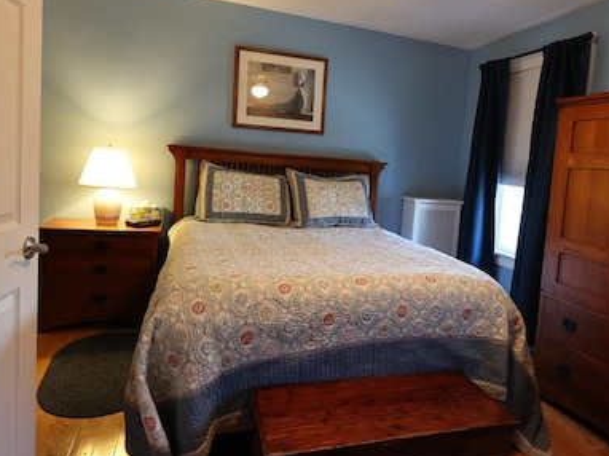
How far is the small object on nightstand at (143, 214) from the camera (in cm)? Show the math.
Endpoints: (125, 217), (162, 214)
Real size ≈ 26.1 cm
Size in pixels = sqrt((162 - 125)^2 + (217 - 214)^2) = 37 px
Focal length ≈ 460 px
Distance = focal length * real size / size in pixels = 460 * 26.1 / 37 = 324.5 cm
